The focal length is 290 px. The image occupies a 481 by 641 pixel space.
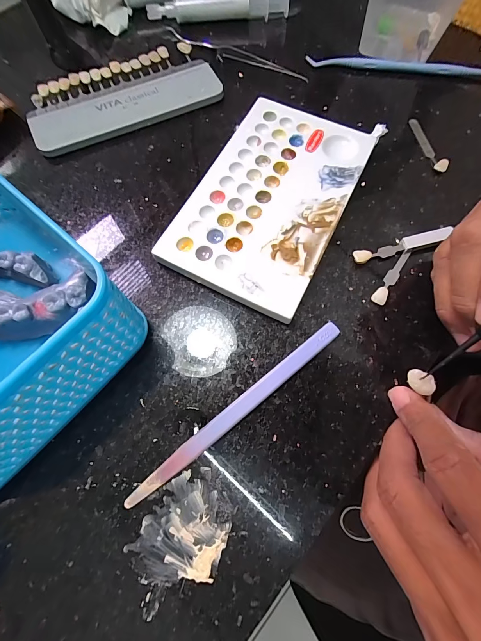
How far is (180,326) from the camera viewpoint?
175 mm

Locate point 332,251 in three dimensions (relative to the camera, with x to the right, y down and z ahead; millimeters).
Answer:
(60, -45, 191)

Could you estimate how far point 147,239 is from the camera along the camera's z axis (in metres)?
0.195

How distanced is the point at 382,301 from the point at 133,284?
0.497 feet

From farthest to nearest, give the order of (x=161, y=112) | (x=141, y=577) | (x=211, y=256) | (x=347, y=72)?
(x=347, y=72), (x=161, y=112), (x=211, y=256), (x=141, y=577)

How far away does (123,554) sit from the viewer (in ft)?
0.446

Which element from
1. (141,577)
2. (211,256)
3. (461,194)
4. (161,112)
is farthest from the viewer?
(161,112)

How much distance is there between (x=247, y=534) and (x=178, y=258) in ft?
0.491

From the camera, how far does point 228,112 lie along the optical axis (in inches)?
9.35

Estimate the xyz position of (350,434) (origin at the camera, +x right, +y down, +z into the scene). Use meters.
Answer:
(0.057, 0.060, 0.154)

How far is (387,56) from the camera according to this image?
25.1cm

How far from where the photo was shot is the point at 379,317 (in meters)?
0.176

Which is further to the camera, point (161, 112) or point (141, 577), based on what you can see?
point (161, 112)

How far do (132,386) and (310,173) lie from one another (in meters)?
0.176

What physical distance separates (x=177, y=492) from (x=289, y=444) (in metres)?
0.061

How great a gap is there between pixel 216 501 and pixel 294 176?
0.655 ft

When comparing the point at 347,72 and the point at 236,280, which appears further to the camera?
the point at 347,72

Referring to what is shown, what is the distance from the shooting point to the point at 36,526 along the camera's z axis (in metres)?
0.140

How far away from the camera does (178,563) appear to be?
0.135 m

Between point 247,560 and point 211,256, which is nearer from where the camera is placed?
point 247,560

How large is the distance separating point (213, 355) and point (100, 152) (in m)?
0.177

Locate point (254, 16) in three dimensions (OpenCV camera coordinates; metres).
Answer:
(0.013, -0.284, 0.275)

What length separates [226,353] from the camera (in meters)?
0.169
